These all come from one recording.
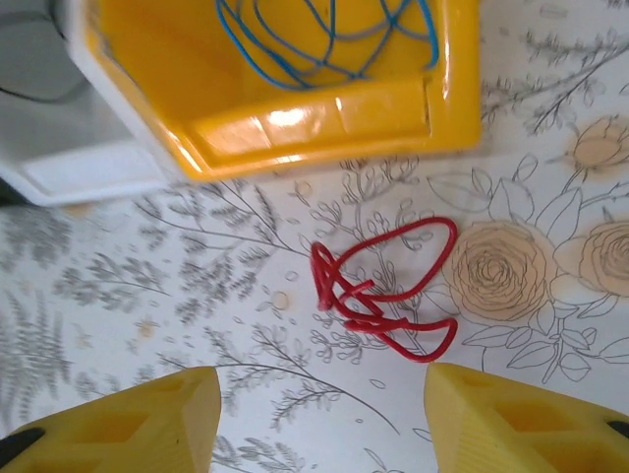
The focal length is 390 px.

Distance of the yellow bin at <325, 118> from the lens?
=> 5 inches
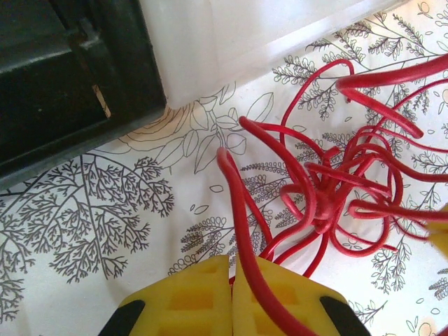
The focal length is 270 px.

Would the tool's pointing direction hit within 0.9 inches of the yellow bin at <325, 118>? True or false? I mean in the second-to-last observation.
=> false
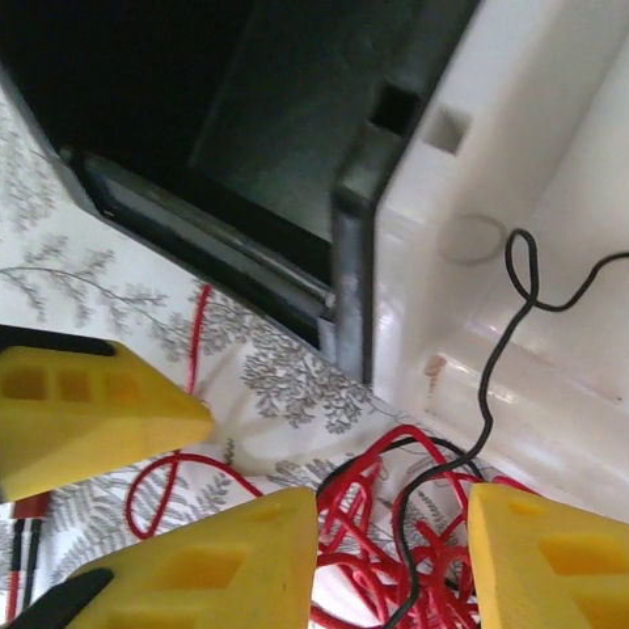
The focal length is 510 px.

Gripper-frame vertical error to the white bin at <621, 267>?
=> up by 1 inch
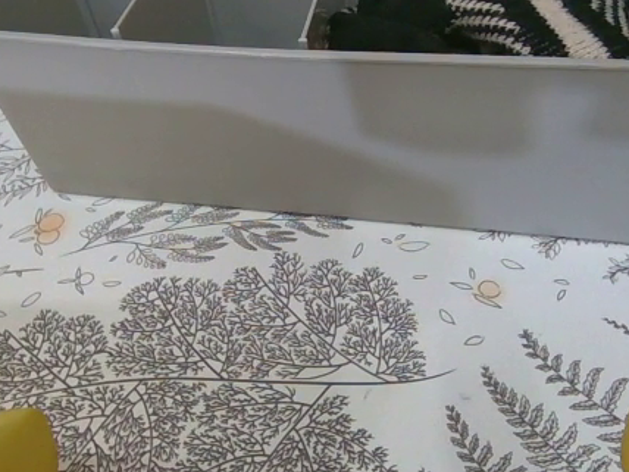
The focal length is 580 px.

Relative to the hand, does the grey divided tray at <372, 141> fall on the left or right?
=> right
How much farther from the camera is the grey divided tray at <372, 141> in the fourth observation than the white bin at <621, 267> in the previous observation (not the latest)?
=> 2 inches
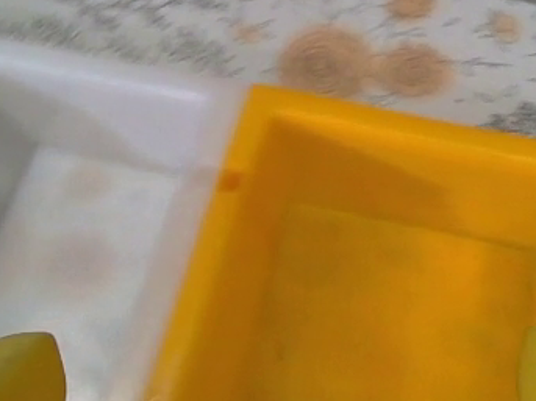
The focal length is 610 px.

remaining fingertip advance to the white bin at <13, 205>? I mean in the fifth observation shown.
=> 6 inches
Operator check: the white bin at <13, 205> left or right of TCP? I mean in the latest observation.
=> left
